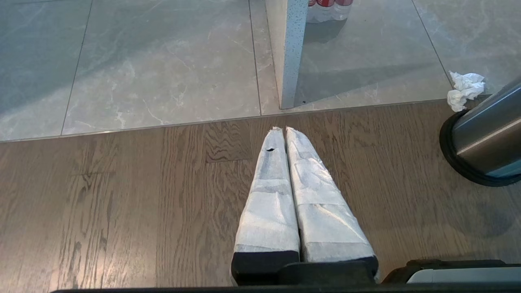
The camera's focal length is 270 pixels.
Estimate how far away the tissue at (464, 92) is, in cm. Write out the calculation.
Physical span ≈ 8.8 cm
Edges: (449, 91), (480, 93)
Span in pixels = √((480 − 449)² + (93 − 91)²) = 31 px
Distance = focal length × physical span / span in pixels = 270 × 8.8 / 31 = 76.6 cm
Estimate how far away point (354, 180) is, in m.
0.73
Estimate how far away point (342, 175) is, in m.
0.73
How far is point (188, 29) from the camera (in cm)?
96.8
